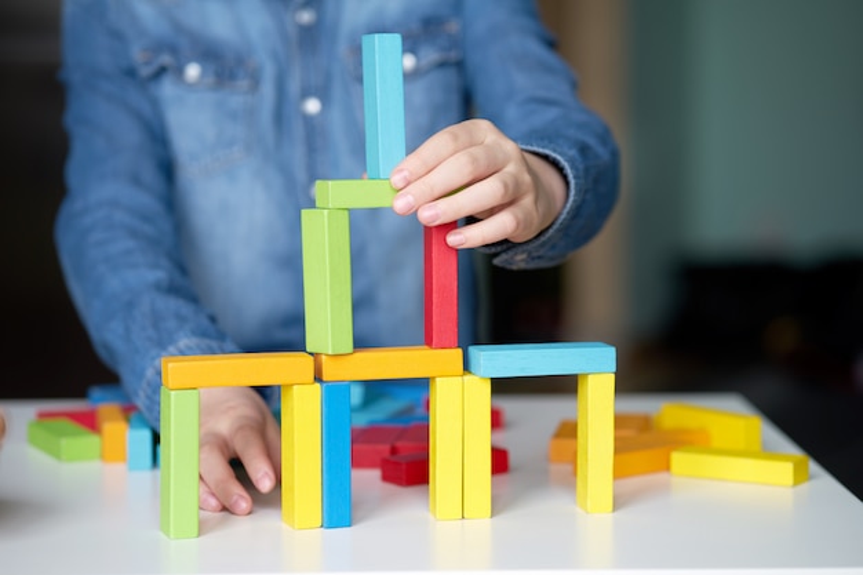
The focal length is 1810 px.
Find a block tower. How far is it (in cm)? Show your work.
Position in the image: (346, 366)
Edges: (164, 469), (607, 345)
Size in the image = √((607 - 164)² + (469 - 345)²) = 460 px
Actual size ≈ 23.0 cm
Distance from the camera = focal length · actual size / size in the image = 1810 · 23.0 / 460 = 90.5 cm
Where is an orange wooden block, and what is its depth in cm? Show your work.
Position in the image: (389, 364)
Edges: (315, 367), (463, 360)
Size in the image = √((463 - 315)² + (367 - 360)²) = 148 px
Actual size ≈ 7.5 cm
Distance from the camera = focal length · actual size / size in the image = 1810 · 7.5 / 148 = 91.7 cm
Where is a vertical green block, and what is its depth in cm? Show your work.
Position in the image: (179, 463)
Edges: (179, 389), (179, 538)
Size in the image = 538 - 389 = 149 px
Actual size ≈ 7.3 cm
Distance from the camera = focal length · actual size / size in the image = 1810 · 7.3 / 149 = 88.7 cm
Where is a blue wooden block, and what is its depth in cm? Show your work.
Position in the image: (541, 359)
Edges: (468, 360), (615, 357)
Size in the image = √((615 - 468)² + (360 - 357)²) = 147 px
Actual size ≈ 7.5 cm
Distance from the camera = focal length · actual size / size in the image = 1810 · 7.5 / 147 = 92.3 cm
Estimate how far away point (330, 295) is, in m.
0.896
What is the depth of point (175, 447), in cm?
88.6
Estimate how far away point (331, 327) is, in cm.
89.6
